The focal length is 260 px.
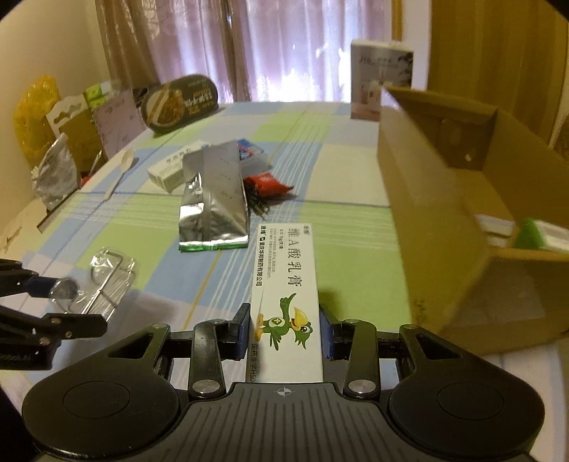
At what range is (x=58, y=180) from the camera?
874mm

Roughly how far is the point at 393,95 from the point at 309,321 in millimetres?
354

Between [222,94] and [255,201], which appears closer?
[255,201]

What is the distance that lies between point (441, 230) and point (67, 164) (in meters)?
1.371

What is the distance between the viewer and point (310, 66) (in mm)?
1248

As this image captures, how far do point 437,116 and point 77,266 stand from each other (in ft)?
1.900

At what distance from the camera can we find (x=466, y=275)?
0.391 ft

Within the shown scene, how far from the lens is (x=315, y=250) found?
0.286 m

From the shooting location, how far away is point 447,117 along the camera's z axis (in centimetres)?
32.4

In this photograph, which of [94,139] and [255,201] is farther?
[94,139]

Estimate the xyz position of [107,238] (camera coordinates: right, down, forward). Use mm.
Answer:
(-258, -10, 332)

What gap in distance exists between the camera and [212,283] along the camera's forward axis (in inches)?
10.44

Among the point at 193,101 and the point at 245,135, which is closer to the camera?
the point at 245,135

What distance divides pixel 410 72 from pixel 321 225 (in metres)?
0.413

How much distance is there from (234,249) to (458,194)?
9.12 inches

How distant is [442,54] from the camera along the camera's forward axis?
1.510ft

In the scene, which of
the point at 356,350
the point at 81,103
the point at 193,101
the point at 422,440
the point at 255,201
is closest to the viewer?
the point at 422,440

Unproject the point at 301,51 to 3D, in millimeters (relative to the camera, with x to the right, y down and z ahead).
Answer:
(101, -1081, 1195)

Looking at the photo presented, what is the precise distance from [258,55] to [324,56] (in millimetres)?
372

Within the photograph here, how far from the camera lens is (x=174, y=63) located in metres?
1.298

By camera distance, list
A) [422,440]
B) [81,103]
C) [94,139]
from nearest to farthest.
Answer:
[422,440], [94,139], [81,103]

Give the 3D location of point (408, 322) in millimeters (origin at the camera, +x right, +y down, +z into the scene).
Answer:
(112, 68, 214)

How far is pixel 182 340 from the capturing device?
0.272ft
